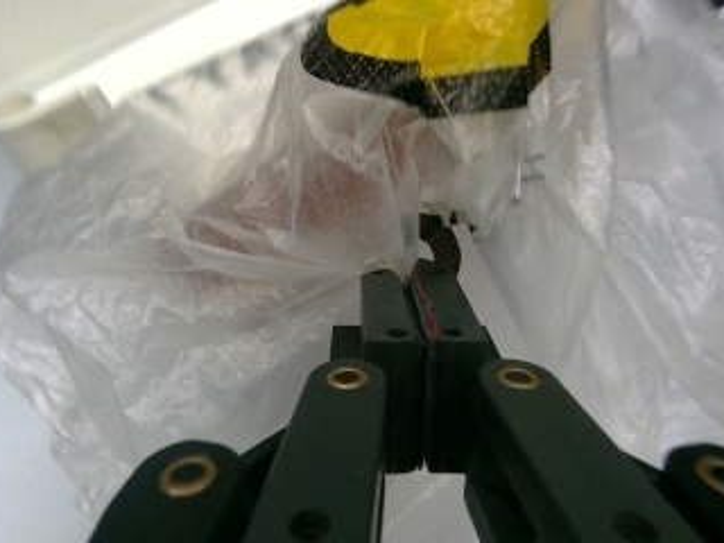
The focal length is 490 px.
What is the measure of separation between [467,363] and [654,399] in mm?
126

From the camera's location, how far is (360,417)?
0.063 meters

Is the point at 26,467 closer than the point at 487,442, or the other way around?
the point at 487,442

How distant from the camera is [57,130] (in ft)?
0.533

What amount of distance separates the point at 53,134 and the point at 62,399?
91mm

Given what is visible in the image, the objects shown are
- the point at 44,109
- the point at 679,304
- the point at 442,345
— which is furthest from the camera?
the point at 679,304

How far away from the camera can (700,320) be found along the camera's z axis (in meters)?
0.184

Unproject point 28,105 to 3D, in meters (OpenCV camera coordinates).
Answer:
(-0.106, -0.053, 0.153)

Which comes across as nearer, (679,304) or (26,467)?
(26,467)

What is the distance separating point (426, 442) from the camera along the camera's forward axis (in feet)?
0.260

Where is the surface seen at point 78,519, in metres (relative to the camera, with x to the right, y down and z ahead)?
(-0.091, 0.080, 0.155)

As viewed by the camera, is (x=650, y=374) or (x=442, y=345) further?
(x=650, y=374)

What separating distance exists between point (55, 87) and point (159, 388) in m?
0.231

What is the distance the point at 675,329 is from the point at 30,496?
0.762 feet

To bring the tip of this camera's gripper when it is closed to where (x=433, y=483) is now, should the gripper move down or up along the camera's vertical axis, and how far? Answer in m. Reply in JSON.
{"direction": "down", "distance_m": 0.060}

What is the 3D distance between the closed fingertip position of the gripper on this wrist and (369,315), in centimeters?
3.0

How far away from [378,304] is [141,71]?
0.931 feet

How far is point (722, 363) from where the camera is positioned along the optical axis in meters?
0.177

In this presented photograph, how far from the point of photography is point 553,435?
0.059 m

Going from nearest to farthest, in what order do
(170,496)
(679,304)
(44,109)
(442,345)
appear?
(170,496), (442,345), (44,109), (679,304)

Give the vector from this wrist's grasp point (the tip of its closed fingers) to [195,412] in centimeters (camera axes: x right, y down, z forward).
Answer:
(-6.3, 3.9, 4.8)

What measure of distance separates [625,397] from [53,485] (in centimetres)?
19.5

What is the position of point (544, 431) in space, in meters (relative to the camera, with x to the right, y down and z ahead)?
(0.022, 0.020, 0.060)

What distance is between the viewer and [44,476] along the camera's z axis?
0.536ft

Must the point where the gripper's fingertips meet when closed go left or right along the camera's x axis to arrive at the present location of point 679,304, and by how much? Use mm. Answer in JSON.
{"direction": "right", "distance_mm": 112}

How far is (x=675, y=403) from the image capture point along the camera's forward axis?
0.548 ft

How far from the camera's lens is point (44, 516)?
0.513 feet
